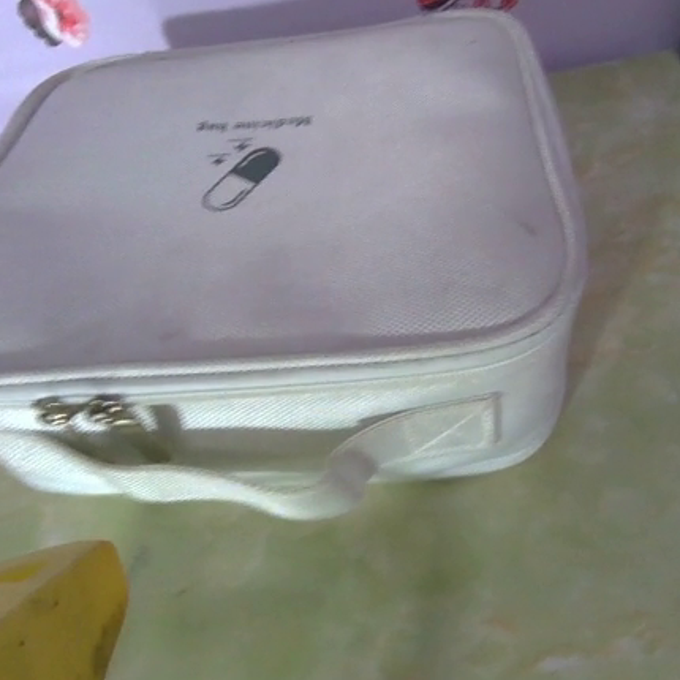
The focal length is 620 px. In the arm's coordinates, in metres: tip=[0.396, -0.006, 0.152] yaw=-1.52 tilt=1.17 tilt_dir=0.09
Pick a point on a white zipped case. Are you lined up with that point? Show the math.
White zipped case: at (279, 212)
Where the gripper would land if lowered straight down: below the picture
Offset right in the picture ≈ -0.054 m
Offset up in the picture ≈ 0.151 m
Picture right, in the arm's axes = (cos(yaw), sin(yaw)) = (cos(-1.52), sin(-1.52)) = (0.051, -0.999)
Picture up, in the arm's axes = (-sin(yaw), cos(yaw)) = (0.999, 0.051)
Move = offset right * picture right + offset up * picture up = -0.054 * (0.051, -0.999) + 0.151 * (0.999, 0.051) = (0.148, 0.062) m
Goal = tip + move = (0.396, -0.006) + (0.148, 0.062) = (0.544, 0.056) m
Distance to move = sqrt(0.148^2 + 0.062^2) = 0.160 m
Lined up (within 0.02 m)? 0.160 >= 0.02, so no
